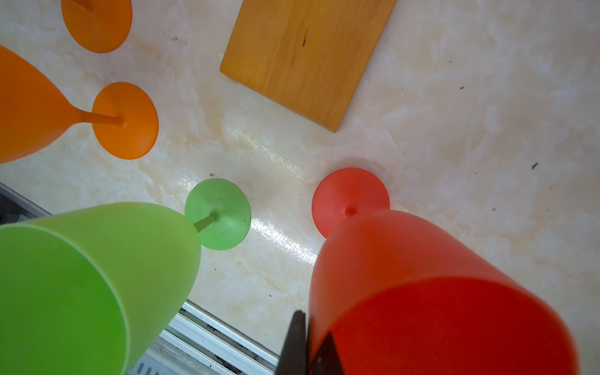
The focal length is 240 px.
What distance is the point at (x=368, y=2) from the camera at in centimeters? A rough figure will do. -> 20 centimeters.
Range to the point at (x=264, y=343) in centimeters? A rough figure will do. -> 28 centimeters.
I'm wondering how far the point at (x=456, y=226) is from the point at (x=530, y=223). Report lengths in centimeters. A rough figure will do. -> 7 centimeters.
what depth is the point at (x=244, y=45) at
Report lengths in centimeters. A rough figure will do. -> 22 centimeters.
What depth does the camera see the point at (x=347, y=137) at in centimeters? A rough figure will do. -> 24 centimeters.
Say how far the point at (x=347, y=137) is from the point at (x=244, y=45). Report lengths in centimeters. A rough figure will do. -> 12 centimeters.
